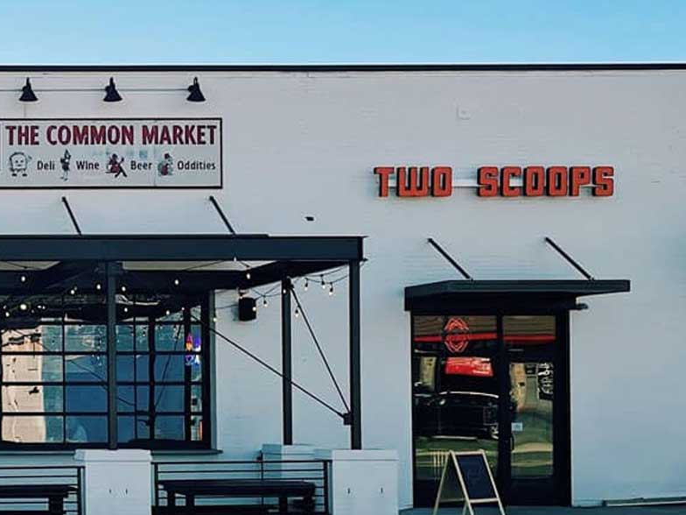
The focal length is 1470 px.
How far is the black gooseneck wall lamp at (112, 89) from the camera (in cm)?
1985.9
